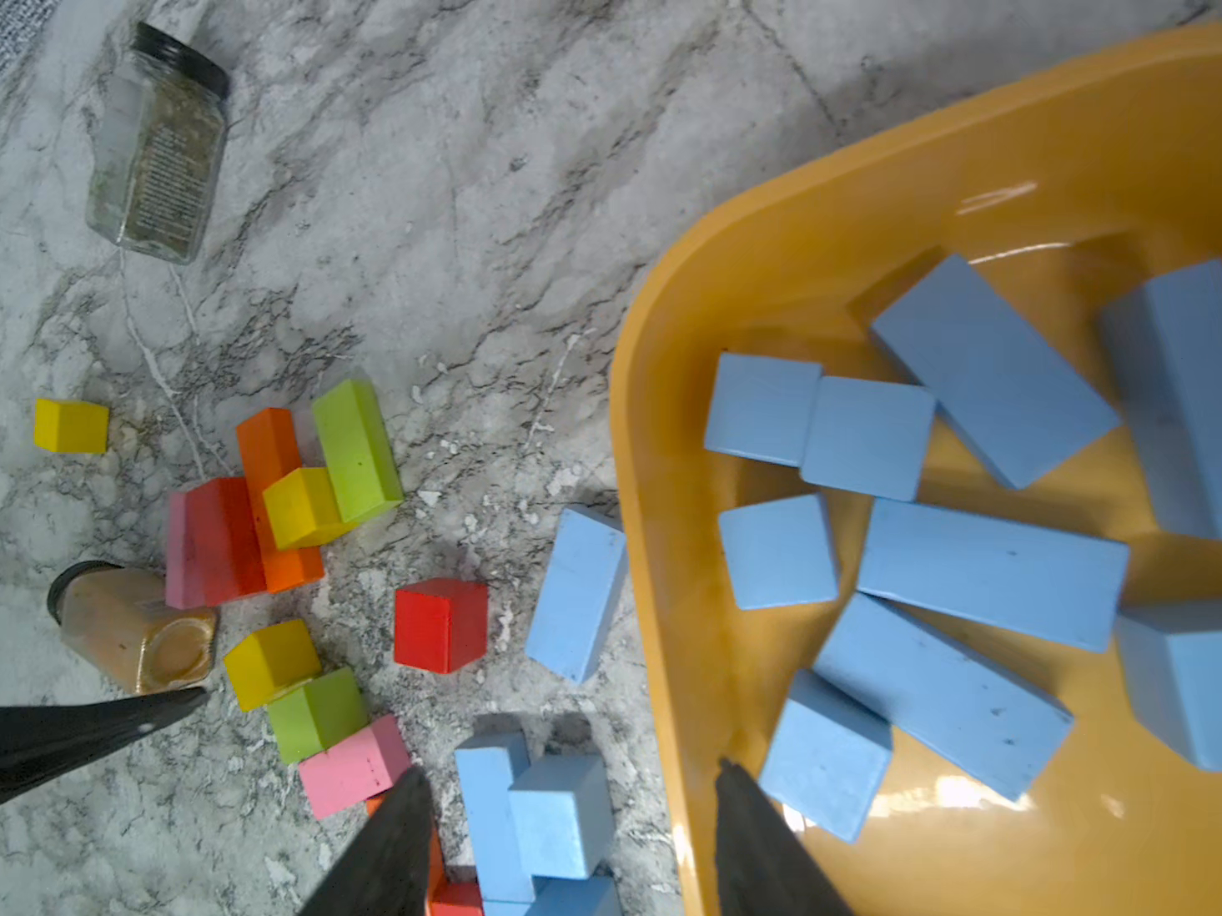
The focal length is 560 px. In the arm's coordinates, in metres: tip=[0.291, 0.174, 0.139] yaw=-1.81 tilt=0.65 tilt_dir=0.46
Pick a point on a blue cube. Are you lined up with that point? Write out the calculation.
Blue cube: pixel (780, 533)
Going straight down, the gripper lands at: (685, 685)
Error right in the image ≈ 0.023 m
Error up in the image ≈ 0.038 m
Image right, in the arm's axes = (cos(yaw), sin(yaw)) = (cos(-1.81), sin(-1.81)) = (-0.237, -0.972)
Image up, in the arm's axes = (-sin(yaw), cos(yaw)) = (0.972, -0.237)
Move = error right · image right + error up · image up = 0.023 · (-0.237, -0.972) + 0.038 · (0.972, -0.237) = (0.031, -0.031) m
Goal = tip + move = (0.291, 0.174) + (0.031, -0.031) = (0.322, 0.143) m
Distance to move = √(0.031² + (-0.031)²) = 0.044 m
Lined up (within 0.02 m)? 0.044 ≥ 0.02, so no
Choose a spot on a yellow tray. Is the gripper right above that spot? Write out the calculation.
Yellow tray: pixel (1164, 881)
Going straight down, the gripper lands at: (685, 685)
Error right in the image ≈ 0.120 m
Error up in the image ≈ -0.050 m
Image right, in the arm's axes = (cos(yaw), sin(yaw)) = (cos(-1.81), sin(-1.81)) = (-0.237, -0.972)
Image up, in the arm's axes = (-sin(yaw), cos(yaw)) = (0.972, -0.237)
Move = error right · image right + error up · image up = 0.120 · (-0.237, -0.972) + (-0.050) · (0.972, -0.237) = (-0.077, -0.105) m
Goal = tip + move = (0.291, 0.174) + (-0.077, -0.105) = (0.214, 0.069) m
Distance to move = √((-0.077)² + (-0.105)²) = 0.130 m
Lined up (within 0.02 m)? 0.130 ≥ 0.02, so no
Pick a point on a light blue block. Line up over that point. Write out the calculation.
Light blue block: pixel (997, 571)
Going straight down, the gripper lands at: (685, 685)
Error right in the image ≈ 0.079 m
Error up in the image ≈ 0.030 m
Image right, in the arm's axes = (cos(yaw), sin(yaw)) = (cos(-1.81), sin(-1.81)) = (-0.237, -0.972)
Image up, in the arm's axes = (-sin(yaw), cos(yaw)) = (0.972, -0.237)
Move = error right · image right + error up · image up = 0.079 · (-0.237, -0.972) + 0.030 · (0.972, -0.237) = (0.010, -0.084) m
Goal = tip + move = (0.291, 0.174) + (0.010, -0.084) = (0.301, 0.090) m
Distance to move = √(0.010² + (-0.084)²) = 0.085 m
Lined up to begin with (within 0.02 m)? 0.085 ≥ 0.02, so no
